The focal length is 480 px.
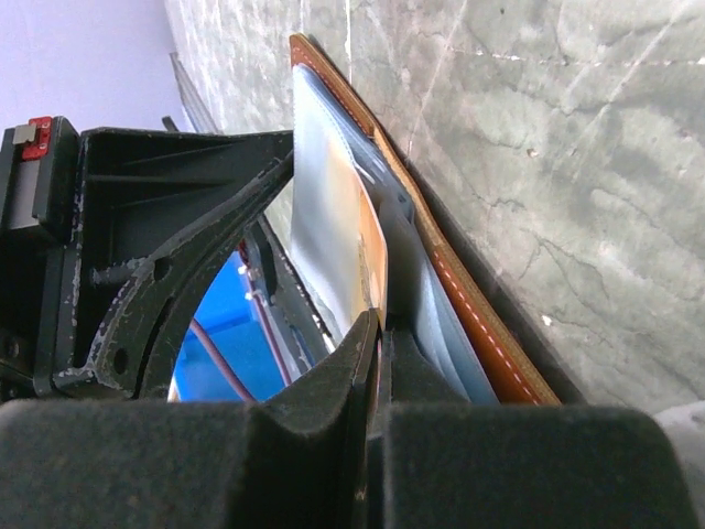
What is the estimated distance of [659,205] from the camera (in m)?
0.061

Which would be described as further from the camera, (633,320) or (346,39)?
(346,39)

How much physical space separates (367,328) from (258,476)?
0.293ft

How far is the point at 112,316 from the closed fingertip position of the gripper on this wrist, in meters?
0.081

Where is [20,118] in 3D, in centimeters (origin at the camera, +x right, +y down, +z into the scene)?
(-39.0, -17.3, 60.3)

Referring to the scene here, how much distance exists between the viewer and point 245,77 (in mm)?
279

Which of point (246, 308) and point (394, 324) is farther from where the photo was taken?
point (246, 308)

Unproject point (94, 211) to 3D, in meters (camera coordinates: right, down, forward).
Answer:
(-0.090, -0.019, 0.176)

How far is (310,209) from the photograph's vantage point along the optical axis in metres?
0.185

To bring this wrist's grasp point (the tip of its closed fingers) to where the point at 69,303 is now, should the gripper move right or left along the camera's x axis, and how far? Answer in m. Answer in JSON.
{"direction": "left", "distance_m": 0.094}

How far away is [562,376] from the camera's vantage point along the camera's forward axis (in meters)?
0.091

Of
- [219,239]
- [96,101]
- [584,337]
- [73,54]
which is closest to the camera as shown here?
[584,337]

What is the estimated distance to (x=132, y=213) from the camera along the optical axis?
0.188 metres

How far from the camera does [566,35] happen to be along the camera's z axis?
0.067 meters

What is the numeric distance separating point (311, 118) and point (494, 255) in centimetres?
8.5

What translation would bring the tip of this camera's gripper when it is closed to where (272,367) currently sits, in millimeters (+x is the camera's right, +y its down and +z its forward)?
(-105, 107, 444)

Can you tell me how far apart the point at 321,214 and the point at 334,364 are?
8.5 centimetres

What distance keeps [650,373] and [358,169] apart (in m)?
0.086

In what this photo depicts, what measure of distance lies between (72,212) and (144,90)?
545 millimetres

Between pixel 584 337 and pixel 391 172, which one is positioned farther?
pixel 391 172

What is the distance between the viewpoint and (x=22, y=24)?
549mm

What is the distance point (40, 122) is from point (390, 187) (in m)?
0.134

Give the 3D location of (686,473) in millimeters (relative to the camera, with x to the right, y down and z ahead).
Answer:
(52, 33, 69)

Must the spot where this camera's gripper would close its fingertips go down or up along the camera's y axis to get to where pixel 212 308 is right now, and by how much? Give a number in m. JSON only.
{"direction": "down", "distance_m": 0.038}

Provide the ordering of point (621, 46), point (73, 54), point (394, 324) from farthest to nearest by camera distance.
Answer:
point (73, 54), point (394, 324), point (621, 46)

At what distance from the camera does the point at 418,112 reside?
0.370ft

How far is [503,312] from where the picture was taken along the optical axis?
10.5cm
